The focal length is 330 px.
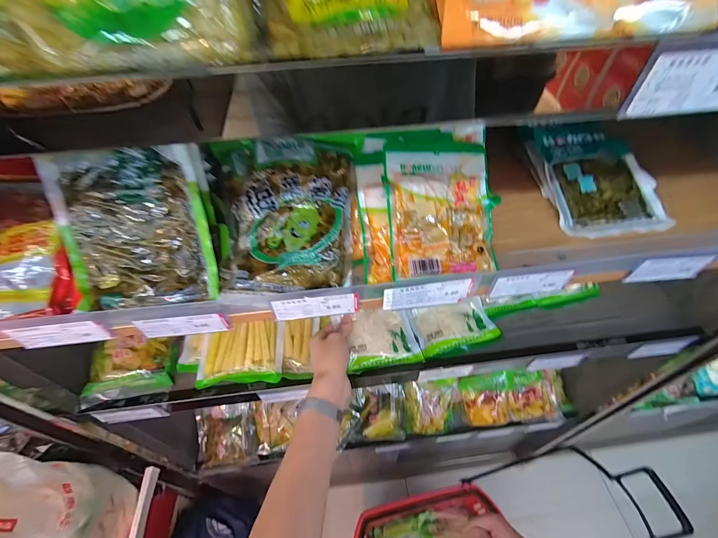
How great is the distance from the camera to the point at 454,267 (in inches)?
15.29

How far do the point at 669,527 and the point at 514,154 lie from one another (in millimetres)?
989

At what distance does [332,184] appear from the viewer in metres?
0.397

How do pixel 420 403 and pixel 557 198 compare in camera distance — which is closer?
pixel 557 198

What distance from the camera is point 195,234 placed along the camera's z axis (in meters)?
0.377

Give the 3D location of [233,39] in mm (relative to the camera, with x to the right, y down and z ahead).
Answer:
(-78, -143, 206)

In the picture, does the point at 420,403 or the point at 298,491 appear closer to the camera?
the point at 298,491

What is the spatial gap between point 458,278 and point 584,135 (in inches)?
13.33

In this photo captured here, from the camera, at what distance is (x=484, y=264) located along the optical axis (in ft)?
1.304

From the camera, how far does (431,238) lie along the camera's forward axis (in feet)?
1.282

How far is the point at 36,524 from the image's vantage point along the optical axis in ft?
1.587

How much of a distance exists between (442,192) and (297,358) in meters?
0.367

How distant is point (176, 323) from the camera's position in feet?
1.218

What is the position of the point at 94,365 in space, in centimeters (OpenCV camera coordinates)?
(-44.0, 16.1, 55.0)

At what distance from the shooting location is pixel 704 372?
978 mm

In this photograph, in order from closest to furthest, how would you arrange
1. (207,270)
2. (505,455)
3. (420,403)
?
(207,270), (420,403), (505,455)

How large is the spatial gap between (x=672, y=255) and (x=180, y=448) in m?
1.081

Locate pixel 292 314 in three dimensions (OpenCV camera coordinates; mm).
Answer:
(-76, 52, 377)

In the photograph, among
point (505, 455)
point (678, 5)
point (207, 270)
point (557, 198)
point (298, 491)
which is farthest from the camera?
point (505, 455)

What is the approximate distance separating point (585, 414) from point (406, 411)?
0.508m

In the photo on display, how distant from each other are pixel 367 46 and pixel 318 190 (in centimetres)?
19.5

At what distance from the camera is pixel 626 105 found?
0.235 meters
